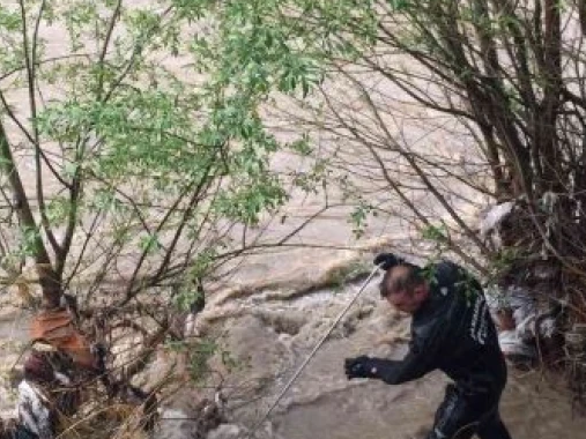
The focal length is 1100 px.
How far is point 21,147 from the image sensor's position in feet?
19.2

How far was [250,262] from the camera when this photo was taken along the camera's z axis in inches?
326

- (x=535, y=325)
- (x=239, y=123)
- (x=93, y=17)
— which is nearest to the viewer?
(x=239, y=123)

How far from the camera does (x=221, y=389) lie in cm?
643

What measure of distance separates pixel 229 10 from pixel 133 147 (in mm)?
733

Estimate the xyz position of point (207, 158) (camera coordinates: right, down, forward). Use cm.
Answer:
(-39, -28, 503)

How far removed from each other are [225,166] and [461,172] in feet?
8.34

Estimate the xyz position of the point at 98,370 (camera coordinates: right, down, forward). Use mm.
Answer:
(-1055, 819, 5898)

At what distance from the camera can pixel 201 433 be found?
6.32m

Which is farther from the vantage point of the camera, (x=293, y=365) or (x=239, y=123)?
(x=293, y=365)

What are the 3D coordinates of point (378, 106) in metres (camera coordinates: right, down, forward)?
(0.61, -0.81, 7.89)

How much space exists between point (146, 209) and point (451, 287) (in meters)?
1.67

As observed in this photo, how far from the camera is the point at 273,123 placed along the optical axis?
8969 millimetres

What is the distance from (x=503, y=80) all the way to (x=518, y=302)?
1.38m

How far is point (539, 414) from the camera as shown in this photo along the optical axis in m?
6.67

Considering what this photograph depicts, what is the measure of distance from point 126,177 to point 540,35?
7.82 feet

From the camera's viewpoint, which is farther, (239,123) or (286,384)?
(286,384)

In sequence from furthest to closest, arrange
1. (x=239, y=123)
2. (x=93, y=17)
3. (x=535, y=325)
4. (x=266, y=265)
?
(x=266, y=265) → (x=535, y=325) → (x=93, y=17) → (x=239, y=123)

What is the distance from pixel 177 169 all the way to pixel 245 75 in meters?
0.91

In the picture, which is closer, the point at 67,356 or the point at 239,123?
the point at 239,123

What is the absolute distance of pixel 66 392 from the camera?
18.9 feet

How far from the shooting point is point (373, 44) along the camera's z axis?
570 centimetres

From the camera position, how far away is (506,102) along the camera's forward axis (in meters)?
6.18
